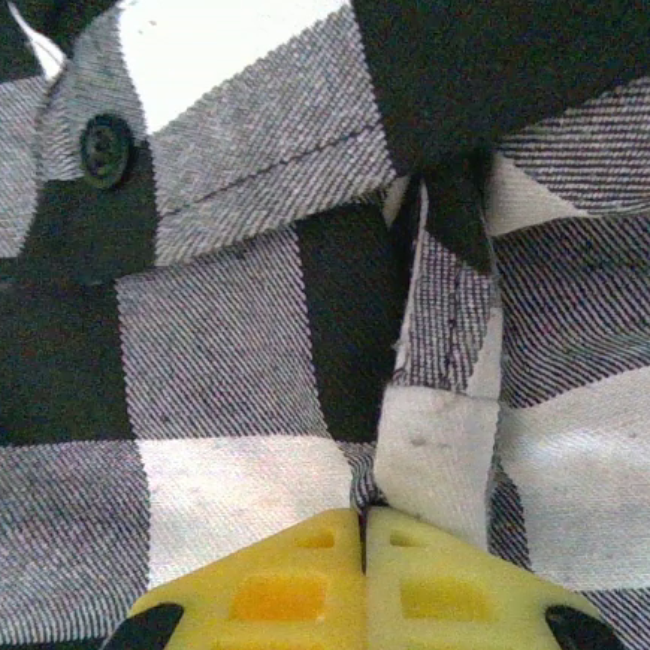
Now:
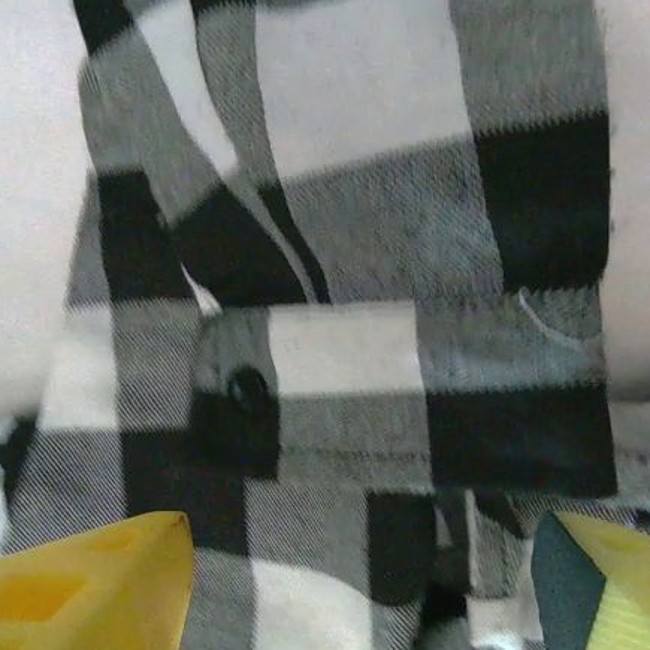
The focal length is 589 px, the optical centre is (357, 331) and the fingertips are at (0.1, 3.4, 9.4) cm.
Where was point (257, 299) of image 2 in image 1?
[104, 1]
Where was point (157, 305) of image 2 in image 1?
out of view
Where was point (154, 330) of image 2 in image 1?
out of view
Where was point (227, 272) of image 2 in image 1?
out of view
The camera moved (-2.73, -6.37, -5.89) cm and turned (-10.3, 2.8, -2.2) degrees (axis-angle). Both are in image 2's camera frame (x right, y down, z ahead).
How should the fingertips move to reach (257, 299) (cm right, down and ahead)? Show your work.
Same point in image 1: (104, 1)
Lens distortion: small
Without the rotation = (104, 1) rotated by (10.3, -2.8, 2.2) degrees = (49, -179)
Shift in y = -179 - 299 = -478 px
Pixels from centre = -179 - 331 = -510 px
Depth = (focal length * move down - pixels from centre * move ahead) / shift = (589 * (-6.37) - (-510) * (-5.89)) / (-478) = (-3751.93 - 3003.9) / (-478) = -6755.83 / (-478) = 14.1 cm
Right of the camera = (x - centre x) * depth / focal length = (257 - 357) * 14.1 / 589 = -2.4 cm
Down from the camera = (y - centre y) * depth / focal length = (299 - 331) * 14.1 / 589 = -0.8 cm
Offset = (right, down, depth) - fingertips = (-2.4, -0.8, 14.1) - (0.1, 3.4, 9.4) = (-2.5, -4.2, 4.7) cm
Would the fingertips close on that exact spot? no
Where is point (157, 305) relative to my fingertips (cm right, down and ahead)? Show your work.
Same point in image 1: out of view, so can't triangulate
Depth by eye ~ 15.8 cm
Right of the camera = (x - centre x) * depth / focal length = (157 - 357) * 15.8 / 589 = -5.4 cm
Down from the camera = (y - centre y) * depth / focal length = (305 - 331) * 15.8 / 589 = -0.7 cm
Offset = (right, down, depth) - fingertips = (-5.4, -0.7, 15.8) - (0.1, 3.4, 9.4) = (-5.5, -4.1, 6.4) cm
Would the fingertips close on that exact spot? no
